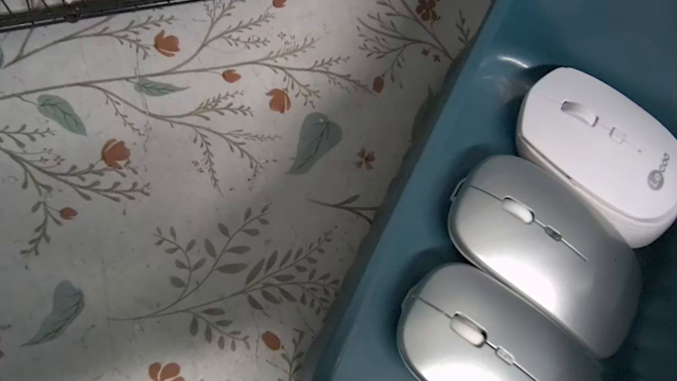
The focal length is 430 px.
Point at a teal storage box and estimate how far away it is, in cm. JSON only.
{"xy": [589, 11], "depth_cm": 20.5}
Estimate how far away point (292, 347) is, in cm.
19.4
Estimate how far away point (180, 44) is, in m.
0.20
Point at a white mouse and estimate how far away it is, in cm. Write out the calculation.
Position in the image: (589, 135)
Edge pixels: (573, 189), (641, 108)
Span in the image = √((641 - 573)² + (189 - 108)²) = 106 px
Physical span ≈ 5.4 cm
Distance = focal length · physical span / span in the image = 430 · 5.4 / 106 = 21.9 cm
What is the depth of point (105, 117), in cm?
18.8
